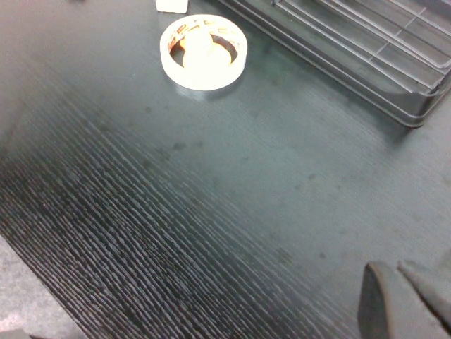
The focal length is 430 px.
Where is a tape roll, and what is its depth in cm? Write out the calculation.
Position in the image: (196, 80)
Edges: (161, 52), (246, 52)
Apparent span = 246 - 161 = 85 px
Physical span ≈ 8.9 cm
Depth = focal length × physical span / apparent span = 430 × 8.9 / 85 = 45.0 cm
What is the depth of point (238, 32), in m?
0.466
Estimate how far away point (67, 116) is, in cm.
42.2
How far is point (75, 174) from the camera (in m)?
0.392
